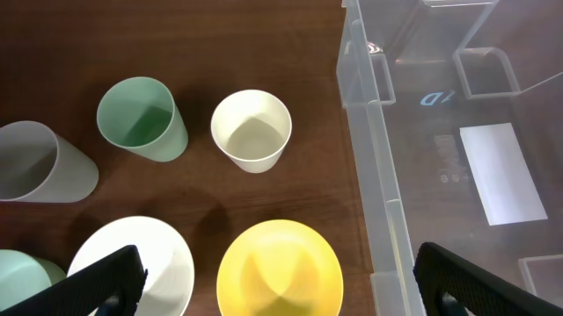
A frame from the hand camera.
Suppose the grey cup seen at (40, 162) is centered in the frame; which way should the camera turn to center the green cup seen at (141, 120) instead, left or right? Right.
Suppose I rotate this shot 90° counterclockwise to make it portrait. Will the grey cup seen at (40, 162) sit higher or lower in the frame than the green cup seen at (141, 120)? Lower.
